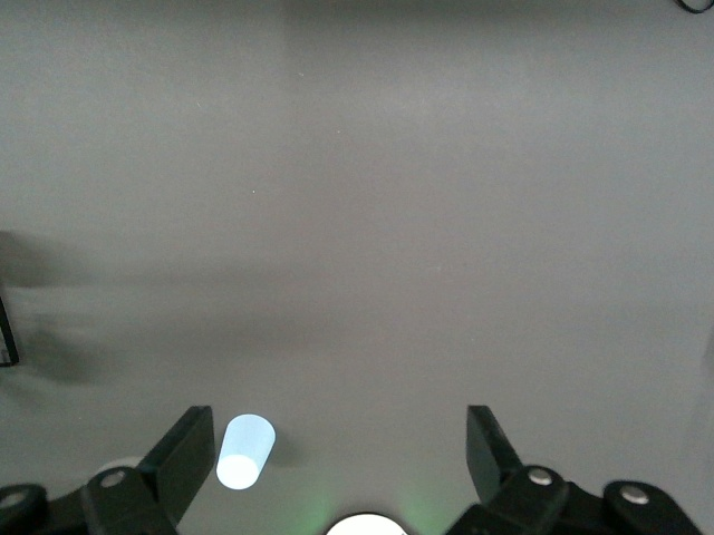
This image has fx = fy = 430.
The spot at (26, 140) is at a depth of 21 inches.
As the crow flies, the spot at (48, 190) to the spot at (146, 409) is 13 inches.
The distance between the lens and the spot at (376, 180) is 22 inches.
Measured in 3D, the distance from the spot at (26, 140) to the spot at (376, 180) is 18 inches.
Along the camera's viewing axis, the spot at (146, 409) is 26 inches out.
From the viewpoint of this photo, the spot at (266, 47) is 20 inches away.
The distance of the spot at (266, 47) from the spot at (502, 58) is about 11 inches.
